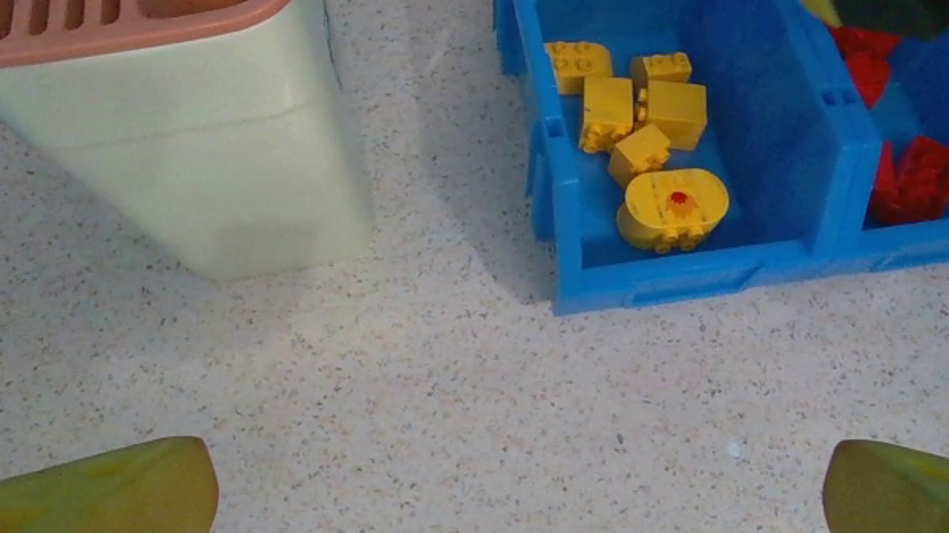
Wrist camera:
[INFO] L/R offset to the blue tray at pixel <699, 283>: Right 10.0 centimetres
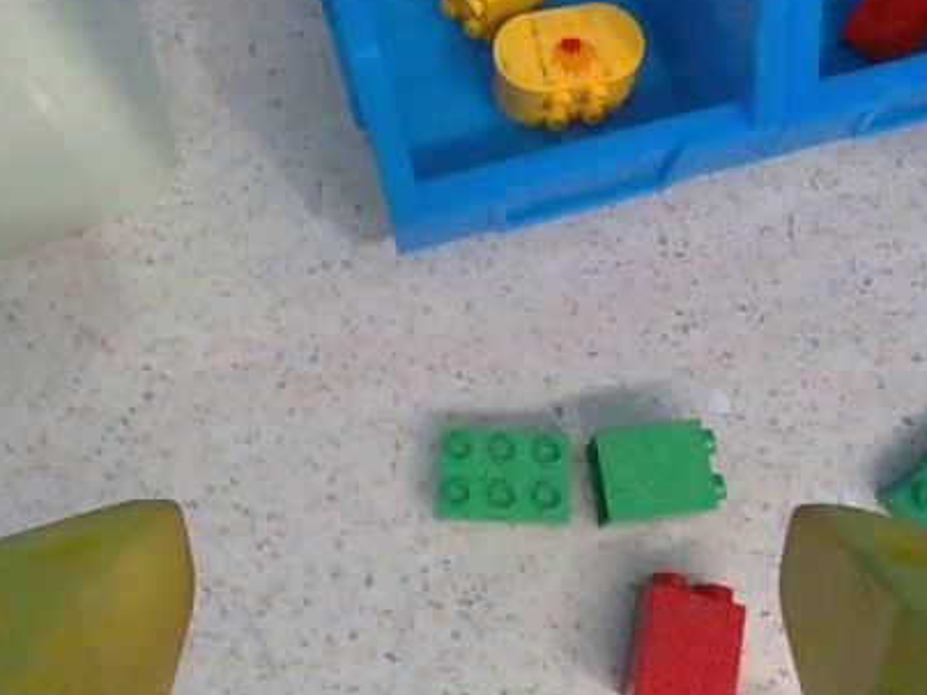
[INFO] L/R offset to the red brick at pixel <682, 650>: Right 6.6 centimetres
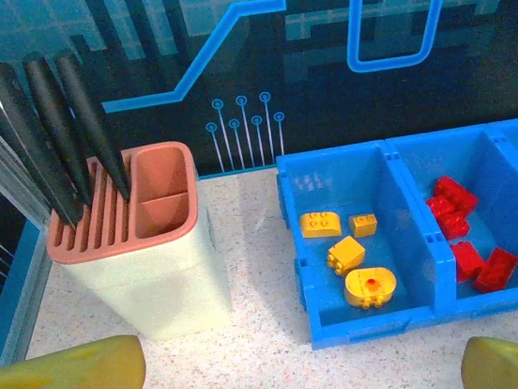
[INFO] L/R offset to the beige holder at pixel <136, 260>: Left 14.3 centimetres
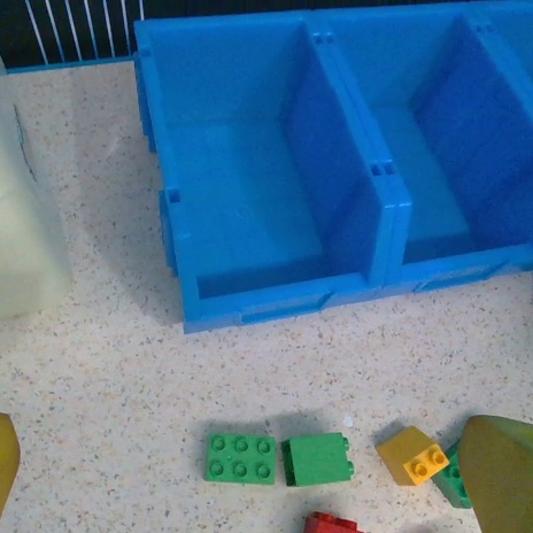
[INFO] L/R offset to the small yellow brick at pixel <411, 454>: Right 12.6 centimetres
